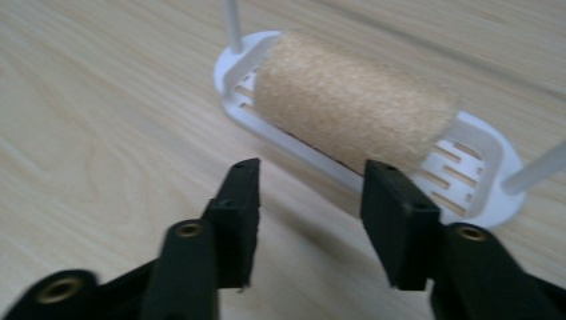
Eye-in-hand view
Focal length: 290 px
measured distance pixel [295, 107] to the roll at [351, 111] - 0.024 meters
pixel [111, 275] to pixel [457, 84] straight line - 0.215 meters
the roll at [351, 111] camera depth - 0.114 meters
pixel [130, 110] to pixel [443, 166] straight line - 0.176 meters
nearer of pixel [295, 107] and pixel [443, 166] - pixel [295, 107]
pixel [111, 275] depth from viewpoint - 0.125 meters
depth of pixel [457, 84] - 0.180 meters
